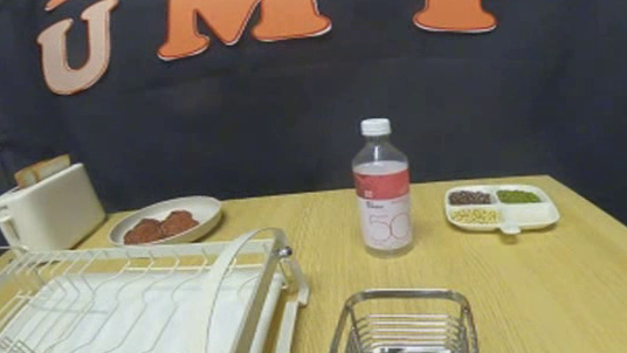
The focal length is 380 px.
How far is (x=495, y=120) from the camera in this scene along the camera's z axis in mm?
616

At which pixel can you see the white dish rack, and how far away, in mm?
(124,329), 340 mm

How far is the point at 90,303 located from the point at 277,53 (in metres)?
0.522

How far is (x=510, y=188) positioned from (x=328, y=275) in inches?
13.37

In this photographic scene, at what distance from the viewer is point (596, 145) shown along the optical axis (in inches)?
23.00

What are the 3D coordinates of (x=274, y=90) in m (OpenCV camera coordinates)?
(-0.072, -0.174, 0.661)

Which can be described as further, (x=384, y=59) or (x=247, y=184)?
(x=247, y=184)

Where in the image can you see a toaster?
(46,207)

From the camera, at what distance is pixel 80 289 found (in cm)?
43.2

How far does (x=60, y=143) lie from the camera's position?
2.524ft

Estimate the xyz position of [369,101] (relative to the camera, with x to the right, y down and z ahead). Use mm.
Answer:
(91, -150, 644)

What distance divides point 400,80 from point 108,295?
0.572 metres

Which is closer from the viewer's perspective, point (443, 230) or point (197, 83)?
point (443, 230)

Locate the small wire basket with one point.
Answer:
(407, 320)

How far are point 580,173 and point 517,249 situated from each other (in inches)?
14.50

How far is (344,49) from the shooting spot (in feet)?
2.031

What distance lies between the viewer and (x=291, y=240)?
503 mm

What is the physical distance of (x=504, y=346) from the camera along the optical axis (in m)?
0.248

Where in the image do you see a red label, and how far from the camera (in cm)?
(383, 188), 39.2 cm

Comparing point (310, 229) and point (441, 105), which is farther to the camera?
point (441, 105)

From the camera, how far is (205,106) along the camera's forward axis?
68.7cm
